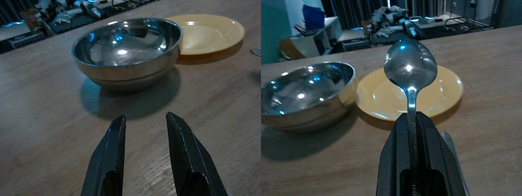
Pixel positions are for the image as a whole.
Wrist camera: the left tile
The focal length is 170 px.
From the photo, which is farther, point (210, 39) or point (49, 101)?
point (210, 39)

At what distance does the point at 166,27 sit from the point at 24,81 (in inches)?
10.68

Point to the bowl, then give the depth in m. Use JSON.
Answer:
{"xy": [128, 51], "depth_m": 0.281}

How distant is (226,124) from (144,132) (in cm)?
8.6

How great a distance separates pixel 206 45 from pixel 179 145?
27.0 centimetres

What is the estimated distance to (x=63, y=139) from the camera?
19.0cm

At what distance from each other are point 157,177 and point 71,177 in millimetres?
80

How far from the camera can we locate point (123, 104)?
0.728 ft

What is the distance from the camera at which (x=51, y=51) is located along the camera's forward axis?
1.332 feet

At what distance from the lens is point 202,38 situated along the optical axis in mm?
321

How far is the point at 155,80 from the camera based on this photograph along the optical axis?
0.717 feet

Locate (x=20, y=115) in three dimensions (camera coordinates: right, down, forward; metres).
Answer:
(-0.156, 0.027, 0.235)

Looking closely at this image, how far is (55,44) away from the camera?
17.34 inches

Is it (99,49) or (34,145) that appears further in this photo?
(99,49)

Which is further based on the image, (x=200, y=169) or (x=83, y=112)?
(x=83, y=112)

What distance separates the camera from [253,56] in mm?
262

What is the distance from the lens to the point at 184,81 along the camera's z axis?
237mm

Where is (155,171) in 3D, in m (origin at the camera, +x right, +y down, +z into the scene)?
(0.021, 0.066, 0.147)
